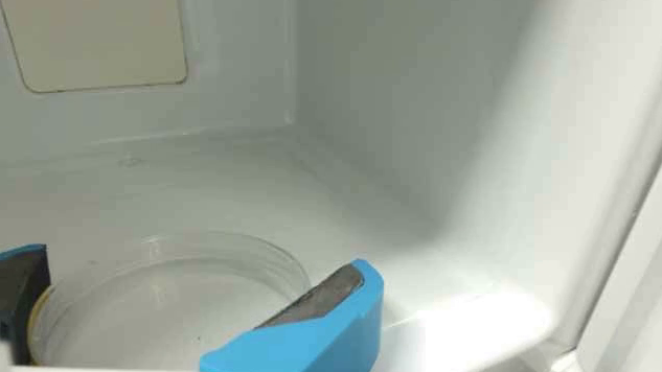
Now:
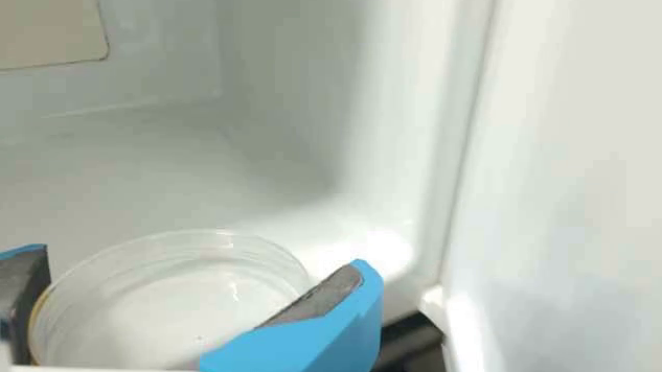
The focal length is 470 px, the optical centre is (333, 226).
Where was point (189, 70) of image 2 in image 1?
[265, 96]
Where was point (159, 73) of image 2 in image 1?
[234, 98]
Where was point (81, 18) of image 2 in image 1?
[161, 38]
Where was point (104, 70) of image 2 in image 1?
[179, 94]
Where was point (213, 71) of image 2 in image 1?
[289, 97]
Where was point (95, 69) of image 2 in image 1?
[171, 92]
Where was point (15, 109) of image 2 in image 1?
[85, 131]
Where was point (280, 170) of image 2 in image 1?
[369, 208]
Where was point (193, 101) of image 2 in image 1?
[266, 128]
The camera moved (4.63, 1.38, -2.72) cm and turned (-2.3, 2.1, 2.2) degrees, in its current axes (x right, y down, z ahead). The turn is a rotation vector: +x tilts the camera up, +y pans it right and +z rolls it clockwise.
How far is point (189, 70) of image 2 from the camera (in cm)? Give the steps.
In image 1: (265, 96)
Lens distortion: small
Without the rotation = (265, 96) rotated by (2.3, -2.1, -2.2) degrees = (241, 78)
Parallax in x = 241 - 189 = 52 px
Pixels from centre = 241 - 333 = -92 px
Depth = (focal length * move right - pixels from centre * move ahead) / parallax = (470 * 4.63 - (-92) * (-2.72)) / 52 = (2176.1 - 250.24) / 52 = 1925.86 / 52 = 37.0 cm
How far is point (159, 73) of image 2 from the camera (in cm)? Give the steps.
In image 1: (234, 98)
Lens distortion: small
Without the rotation = (234, 98) rotated by (2.3, -2.1, -2.2) degrees = (209, 81)
Parallax in x = 209 - 159 = 50 px
Pixels from centre = 209 - 333 = -124 px
Depth = (focal length * move right - pixels from centre * move ahead) / parallax = (470 * 4.63 - (-124) * (-2.72)) / 50 = (2176.1 - 337.28) / 50 = 1838.82 / 50 = 36.8 cm
